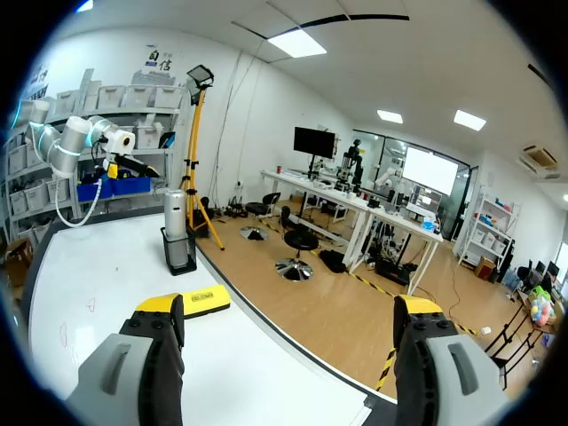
Which has the lower depth value, the point at column 297, row 60 or the probe near column 175, row 216?
the probe near column 175, row 216

ok so the eraser near column 197, row 303 and the point at column 348, row 192, which one is further away from the camera in this shot
the point at column 348, row 192

From this vantage point, how far off is the point at column 147, row 123?
approx. 1.25 m

What is the depth value of the point at column 286, row 74?
approx. 2.79 m

Tell me the distance from the viewpoint to the point at column 260, row 134.
approx. 2.94 m

how far apart the eraser near column 197, row 303 and the probe near column 175, row 216
approx. 0.19 m

Which object, the point at column 140, row 245 or the point at column 149, row 122, has more distance to the camera?
the point at column 149, row 122

